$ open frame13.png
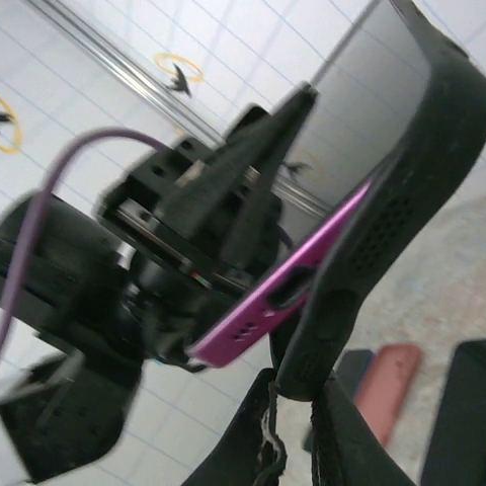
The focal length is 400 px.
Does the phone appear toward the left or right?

right

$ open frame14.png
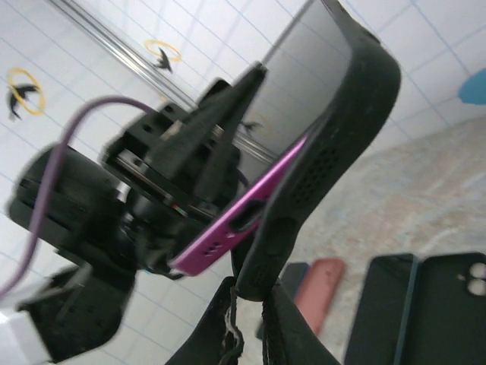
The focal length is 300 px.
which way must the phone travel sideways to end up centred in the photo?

left

